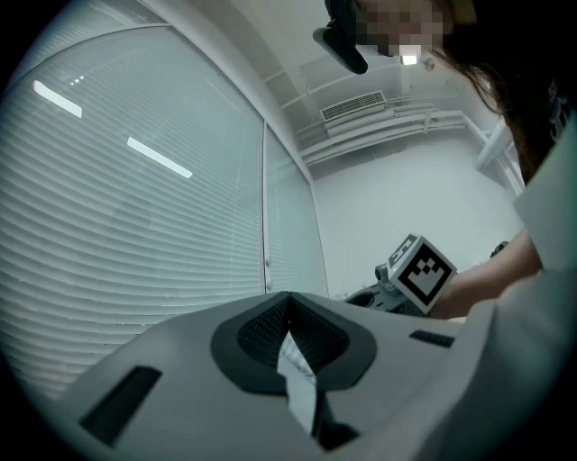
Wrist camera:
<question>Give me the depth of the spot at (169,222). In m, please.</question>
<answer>0.283 metres or so.</answer>
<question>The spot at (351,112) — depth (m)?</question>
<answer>Around 1.347 metres.</answer>
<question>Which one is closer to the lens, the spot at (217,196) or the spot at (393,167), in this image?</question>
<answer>The spot at (217,196) sits closer.</answer>
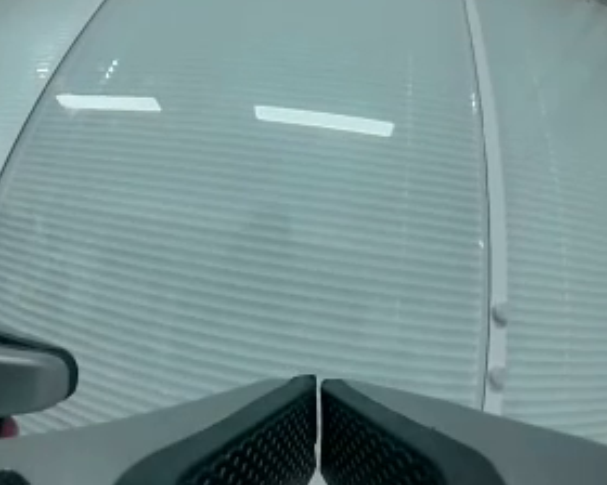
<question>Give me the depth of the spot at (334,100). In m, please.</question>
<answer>0.630 metres or so.</answer>
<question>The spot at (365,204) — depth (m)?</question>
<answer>Around 0.571 metres.</answer>
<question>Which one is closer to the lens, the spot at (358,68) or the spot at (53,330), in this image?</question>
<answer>The spot at (53,330) sits closer.</answer>
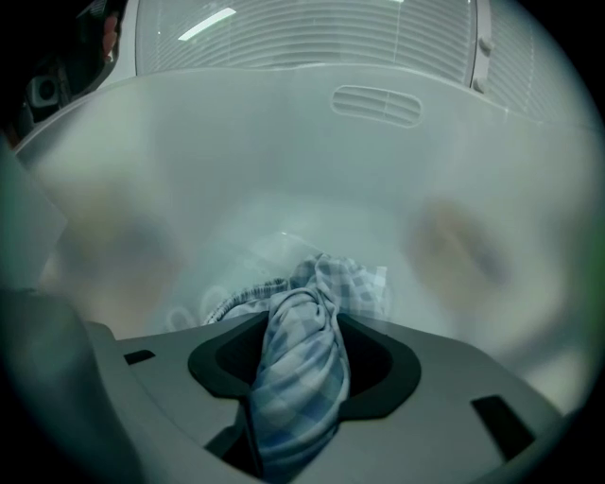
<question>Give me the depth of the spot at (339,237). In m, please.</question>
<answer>0.292 metres or so.</answer>
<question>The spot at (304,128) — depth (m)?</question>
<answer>Around 0.260 metres.</answer>
